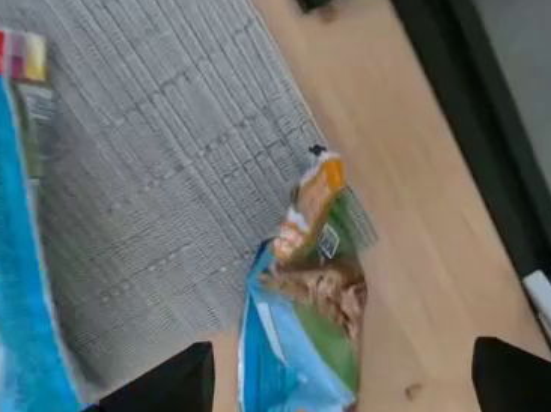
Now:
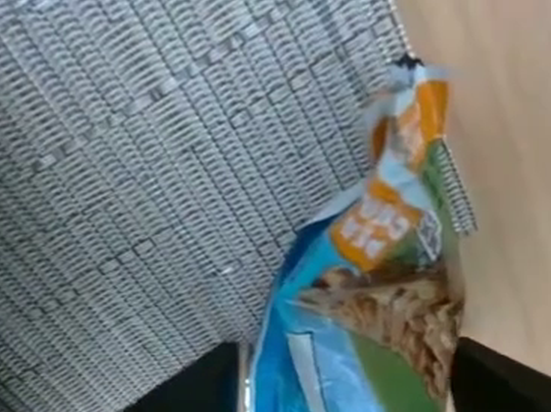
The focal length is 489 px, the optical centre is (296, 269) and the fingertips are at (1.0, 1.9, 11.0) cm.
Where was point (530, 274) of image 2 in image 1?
[420, 269]
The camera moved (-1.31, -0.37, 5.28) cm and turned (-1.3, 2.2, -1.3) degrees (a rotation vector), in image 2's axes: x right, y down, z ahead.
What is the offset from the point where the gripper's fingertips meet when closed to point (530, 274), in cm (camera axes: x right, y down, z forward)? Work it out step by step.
Same point in image 1: (420, 269)
Lens distortion: small
With the camera's turn undone = (420, 269) rotated by (1.3, -2.2, 1.3) degrees = (400, 261)
Shift in x = 400 - 530 = -130 px
Pixels from centre = 400 - 296 = 104 px
Depth = (focal length × move right - pixels from centre × move ahead) / shift = (489 × (-1.31) - 104 × 5.28) / (-130) = (-640.59 - 549.12) / (-130) = -1189.71 / (-130) = 9.2 cm
Right of the camera = (x - centre x) × depth / focal length = (530 - 296) × 9.2 / 489 = 4.4 cm
Down from the camera = (y - centre y) × depth / focal length = (274 - 269) × 9.2 / 489 = 0.1 cm
From the fingertips = (right, down, depth) - fingertips = (4.4, 0.1, 9.2) - (1.0, 1.9, 11.0) = (3.4, -1.8, -1.8) cm
Between the fingers? no
